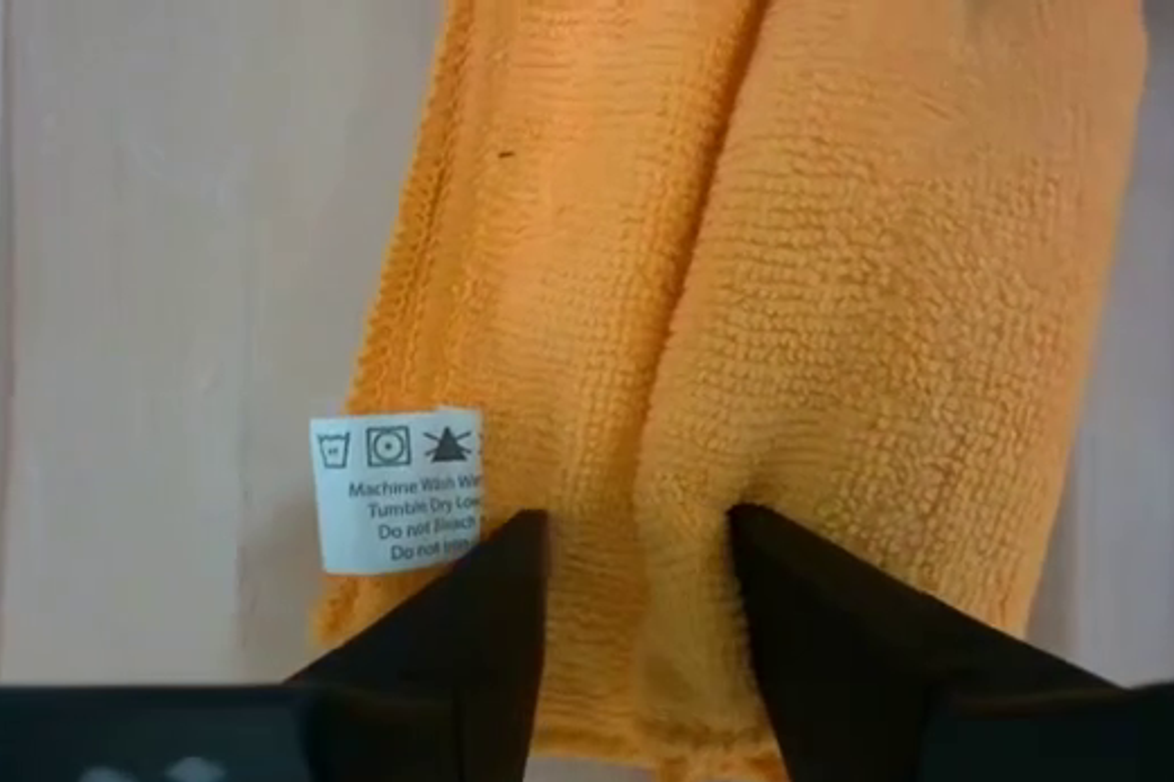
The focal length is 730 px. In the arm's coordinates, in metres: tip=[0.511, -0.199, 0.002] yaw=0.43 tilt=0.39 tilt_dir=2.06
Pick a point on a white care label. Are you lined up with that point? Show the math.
White care label: at (395, 490)
Where the gripper would land: (634, 539)
Gap right in the picture ~ -0.036 m
Gap up in the picture ~ 0.008 m
Picture right, in the arm's axes = (cos(yaw), sin(yaw)) = (cos(0.43), sin(0.43)) = (0.909, 0.417)
Picture up, in the arm's axes = (-sin(yaw), cos(yaw)) = (-0.417, 0.909)
Move = gap right * picture right + gap up * picture up = -0.036 * (0.909, 0.417) + 0.008 * (-0.417, 0.909) = (-0.036, -0.008) m
New position = tip + move = (0.511, -0.199) + (-0.036, -0.008) = (0.475, -0.207) m
Length of the move = sqrt((-0.036)**2 + (-0.008)**2) = 0.037 m
Lined up (within 0.02 m)? 0.037 >= 0.02, so no
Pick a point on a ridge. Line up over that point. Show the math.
Ridge: at (634, 451)
Where the gripper would land: (634, 539)
Gap right in the picture ~ 0.000 m
Gap up in the picture ~ 0.013 m
Picture right, in the arm's axes = (cos(yaw), sin(yaw)) = (cos(0.43), sin(0.43)) = (0.909, 0.417)
Picture up, in the arm's axes = (-sin(yaw), cos(yaw)) = (-0.417, 0.909)
Move = gap right * picture right + gap up * picture up = 0.000 * (0.909, 0.417) + 0.013 * (-0.417, 0.909) = (-0.005, 0.012) m
New position = tip + move = (0.511, -0.199) + (-0.005, 0.012) = (0.506, -0.187) m
Length of the move = sqrt((-0.005)**2 + 0.012**2) = 0.013 m
Lined up already (within 0.02 m)? 0.013 < 0.02, so yes
